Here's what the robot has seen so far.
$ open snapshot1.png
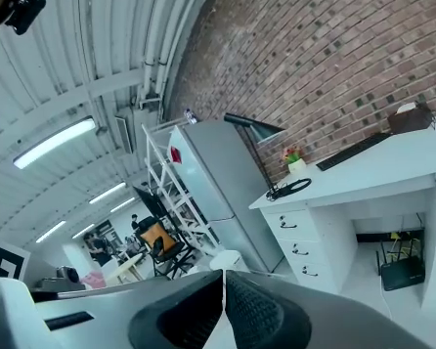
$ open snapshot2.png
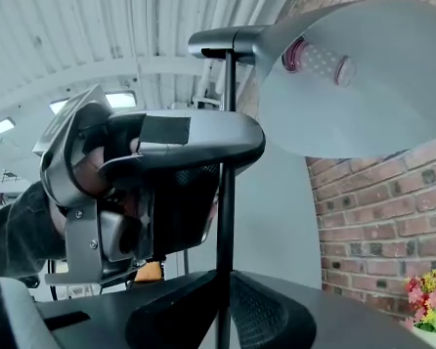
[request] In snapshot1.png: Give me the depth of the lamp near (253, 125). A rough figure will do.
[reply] 70 cm
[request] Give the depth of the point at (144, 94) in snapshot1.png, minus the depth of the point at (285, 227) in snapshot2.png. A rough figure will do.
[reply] 138 cm
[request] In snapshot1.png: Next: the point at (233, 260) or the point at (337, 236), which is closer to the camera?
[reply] the point at (337, 236)
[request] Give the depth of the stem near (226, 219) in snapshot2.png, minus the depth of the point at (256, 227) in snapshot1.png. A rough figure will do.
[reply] -106 cm
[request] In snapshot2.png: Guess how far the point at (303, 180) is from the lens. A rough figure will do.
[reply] 52 cm
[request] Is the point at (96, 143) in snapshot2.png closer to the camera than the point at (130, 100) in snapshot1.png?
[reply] yes
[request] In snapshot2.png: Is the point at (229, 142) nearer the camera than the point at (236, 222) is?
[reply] yes
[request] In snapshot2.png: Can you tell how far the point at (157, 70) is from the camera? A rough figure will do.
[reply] 135 cm
